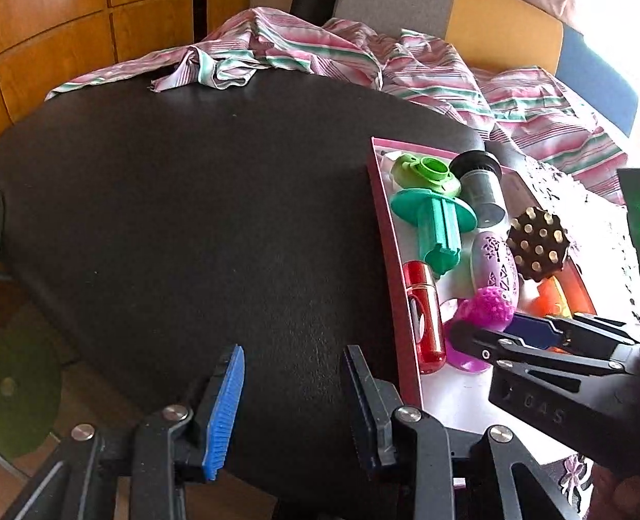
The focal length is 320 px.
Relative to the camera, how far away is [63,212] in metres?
0.234

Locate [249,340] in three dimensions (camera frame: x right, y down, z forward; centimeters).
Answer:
(-4.3, 4.9, 18.6)

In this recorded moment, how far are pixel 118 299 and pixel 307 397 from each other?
14.5 centimetres

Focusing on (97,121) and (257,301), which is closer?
(257,301)

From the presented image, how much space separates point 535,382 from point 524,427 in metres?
0.106

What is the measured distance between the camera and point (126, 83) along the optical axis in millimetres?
469

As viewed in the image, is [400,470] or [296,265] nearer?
[400,470]

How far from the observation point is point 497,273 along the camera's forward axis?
20.5cm

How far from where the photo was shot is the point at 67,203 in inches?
9.54

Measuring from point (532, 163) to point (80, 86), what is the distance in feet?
2.987

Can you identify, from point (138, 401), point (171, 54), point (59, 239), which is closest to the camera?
point (138, 401)

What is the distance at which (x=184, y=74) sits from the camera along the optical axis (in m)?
0.433

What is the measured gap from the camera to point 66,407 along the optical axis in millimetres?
624

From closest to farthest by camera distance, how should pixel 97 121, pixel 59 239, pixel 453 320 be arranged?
1. pixel 453 320
2. pixel 59 239
3. pixel 97 121

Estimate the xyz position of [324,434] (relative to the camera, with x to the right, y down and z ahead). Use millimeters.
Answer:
(4, 95, 156)

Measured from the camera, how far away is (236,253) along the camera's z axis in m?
0.229

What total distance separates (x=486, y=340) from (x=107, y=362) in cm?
22.7

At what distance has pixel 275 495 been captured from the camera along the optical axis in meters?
0.130

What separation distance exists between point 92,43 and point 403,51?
847mm

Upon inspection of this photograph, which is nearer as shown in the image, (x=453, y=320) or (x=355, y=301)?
(x=453, y=320)

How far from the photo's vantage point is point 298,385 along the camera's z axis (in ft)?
0.566

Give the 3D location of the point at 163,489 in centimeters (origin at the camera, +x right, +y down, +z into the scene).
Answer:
(-3.1, 4.7, 4.6)

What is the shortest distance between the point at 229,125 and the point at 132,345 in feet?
0.953
